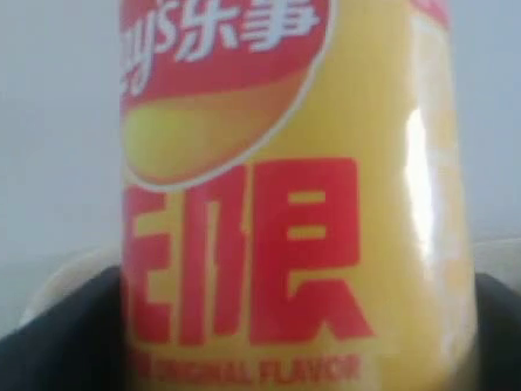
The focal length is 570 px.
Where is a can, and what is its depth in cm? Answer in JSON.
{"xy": [300, 309], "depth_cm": 7.4}
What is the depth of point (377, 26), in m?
0.08
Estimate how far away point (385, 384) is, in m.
0.08
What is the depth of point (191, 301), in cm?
7.8
